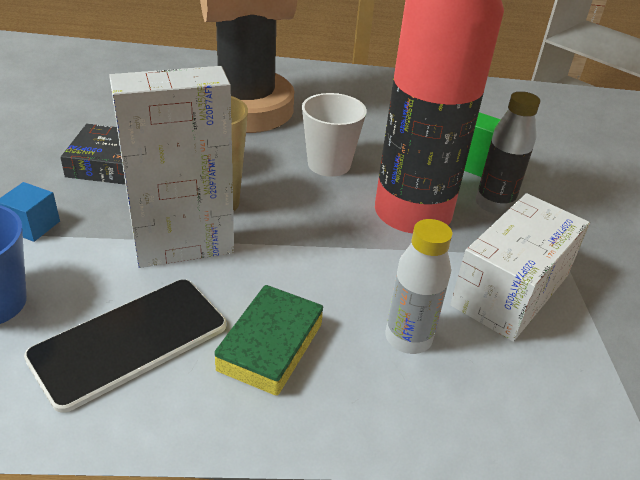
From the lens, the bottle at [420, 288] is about 0.521 m away.
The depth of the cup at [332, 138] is 0.731 m.
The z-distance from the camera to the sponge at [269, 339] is 0.539 m.
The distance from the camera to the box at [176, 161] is 0.568 m.
